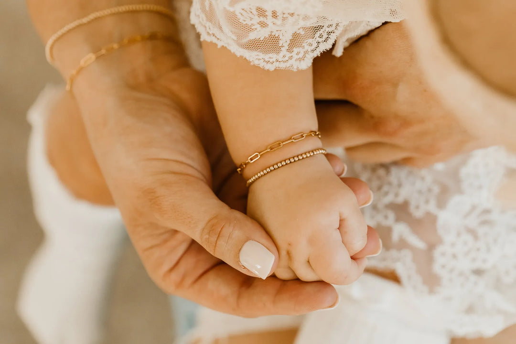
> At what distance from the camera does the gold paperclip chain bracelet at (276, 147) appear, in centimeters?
25.1 centimeters
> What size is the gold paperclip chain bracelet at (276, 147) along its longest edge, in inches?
1.5 inches
